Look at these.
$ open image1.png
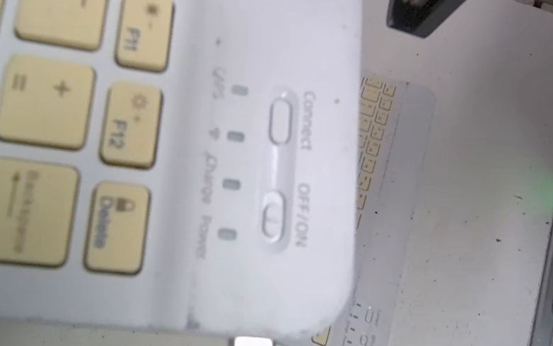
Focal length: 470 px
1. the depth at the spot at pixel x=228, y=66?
8.8 centimetres
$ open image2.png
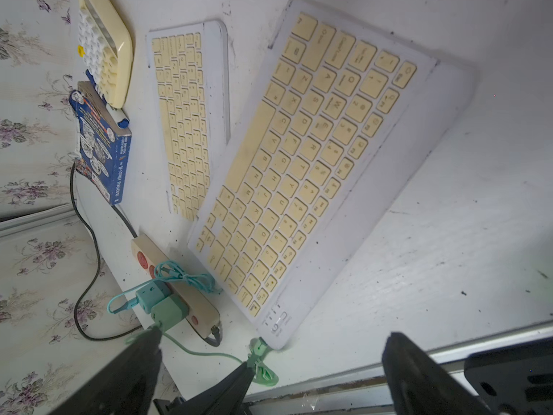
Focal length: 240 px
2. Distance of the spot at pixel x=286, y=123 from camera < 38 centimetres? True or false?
true
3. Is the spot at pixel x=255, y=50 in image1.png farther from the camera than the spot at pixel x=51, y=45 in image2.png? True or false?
false
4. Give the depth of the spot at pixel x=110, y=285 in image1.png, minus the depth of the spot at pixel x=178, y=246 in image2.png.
-37.6 centimetres
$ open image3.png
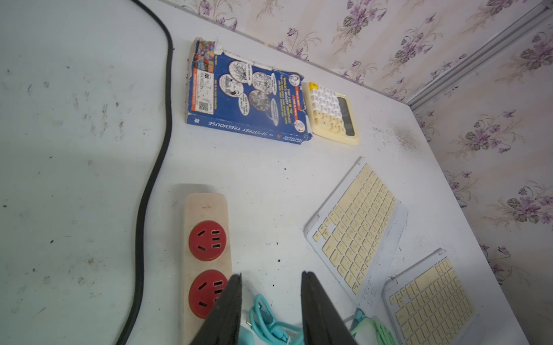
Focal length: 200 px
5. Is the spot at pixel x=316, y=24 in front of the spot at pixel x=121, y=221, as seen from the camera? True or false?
false
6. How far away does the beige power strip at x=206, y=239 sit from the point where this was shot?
19.8 centimetres
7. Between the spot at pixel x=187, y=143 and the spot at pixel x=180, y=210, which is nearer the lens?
the spot at pixel x=180, y=210
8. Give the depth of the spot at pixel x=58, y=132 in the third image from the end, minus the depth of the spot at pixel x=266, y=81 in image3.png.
-25.9 centimetres
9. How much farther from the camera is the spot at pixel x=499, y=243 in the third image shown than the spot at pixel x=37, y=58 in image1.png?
48.5 centimetres
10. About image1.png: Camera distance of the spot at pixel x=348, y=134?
9.1 centimetres
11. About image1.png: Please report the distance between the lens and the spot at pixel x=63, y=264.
7.5 centimetres
